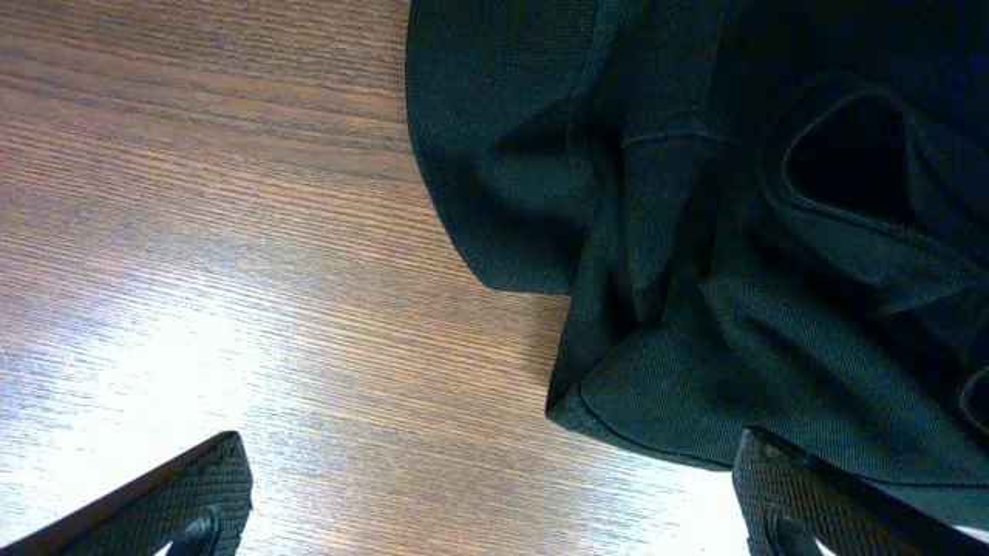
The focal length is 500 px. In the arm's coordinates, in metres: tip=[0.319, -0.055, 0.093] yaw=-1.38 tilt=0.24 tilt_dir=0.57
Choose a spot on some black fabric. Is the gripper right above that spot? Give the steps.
Black fabric: at (705, 159)
Spot straight below the gripper: (518, 305)
Error right in the image ≈ 0.056 m
Error up in the image ≈ 0.055 m
Image right, in the arm's axes = (cos(yaw), sin(yaw)) = (cos(-1.38), sin(-1.38)) = (0.190, -0.982)
Image up, in the arm's axes = (-sin(yaw), cos(yaw)) = (0.982, 0.190)
Move = error right × image right + error up × image up = 0.056 × (0.190, -0.982) + 0.055 × (0.982, 0.190) = (0.065, -0.045) m
Target = tip + move = (0.319, -0.055) + (0.065, -0.045) = (0.384, -0.100) m
Length of the move = √(0.065² + (-0.045)²) = 0.079 m
Lined up (within 0.02 m)? 0.079 ≥ 0.02, so no
